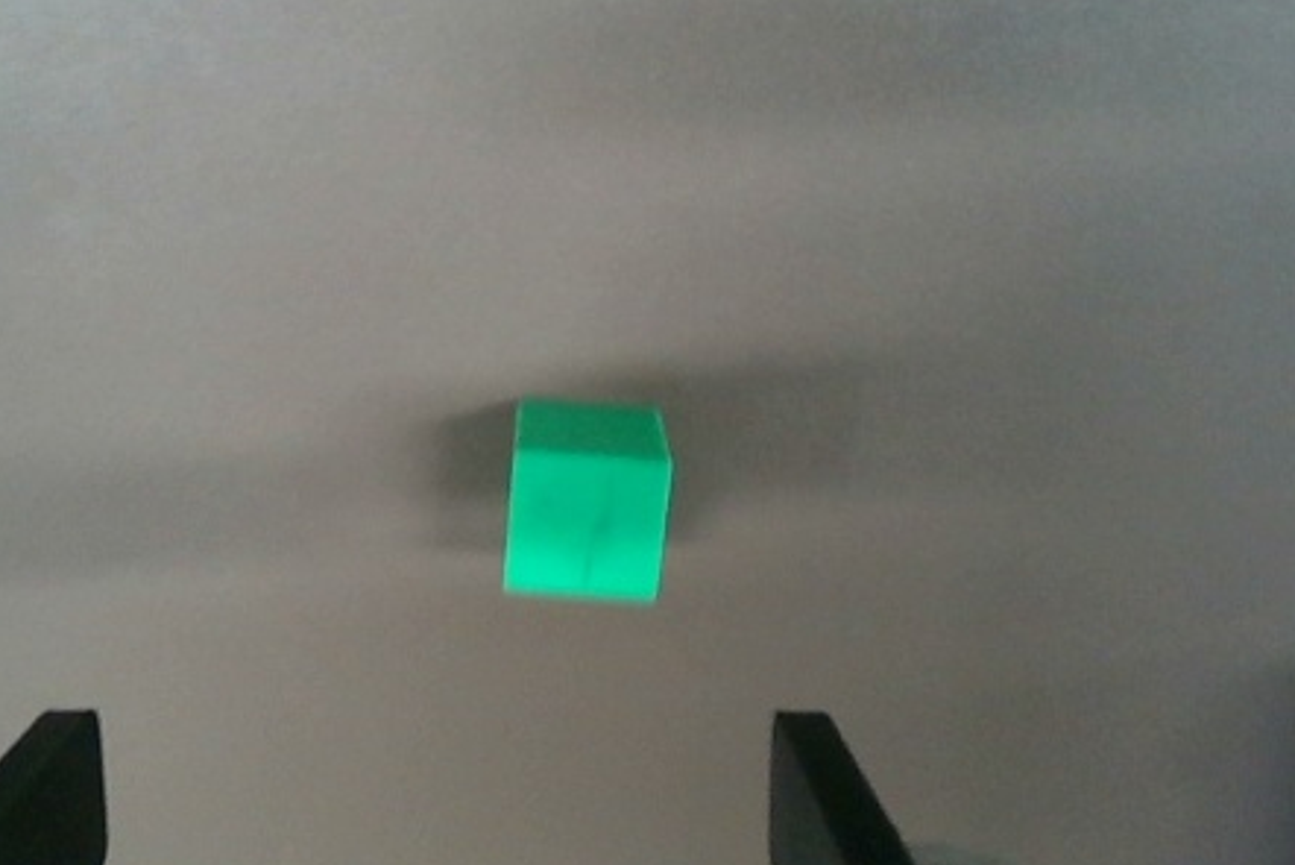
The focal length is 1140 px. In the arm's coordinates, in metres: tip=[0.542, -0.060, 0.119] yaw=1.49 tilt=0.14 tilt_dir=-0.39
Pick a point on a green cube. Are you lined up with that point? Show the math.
Green cube: at (590, 497)
Where the gripper would land: (489, 496)
Gap right in the image: about 0.025 m
Gap up in the image: about 0.013 m
Image right, in the arm's axes = (cos(yaw), sin(yaw)) = (cos(1.49), sin(1.49)) = (0.081, 0.997)
Image up, in the arm's axes = (-sin(yaw), cos(yaw)) = (-0.997, 0.081)
Move = gap right * image right + gap up * image up = 0.025 * (0.081, 0.997) + 0.013 * (-0.997, 0.081) = (-0.011, 0.026) m
Goal = tip + move = (0.542, -0.060) + (-0.011, 0.026) = (0.531, -0.034) m
Length of the move = sqrt((-0.011)^2 + 0.026^2) = 0.028 m
Lined up (within 0.02 m)? 0.028 >= 0.02, so no
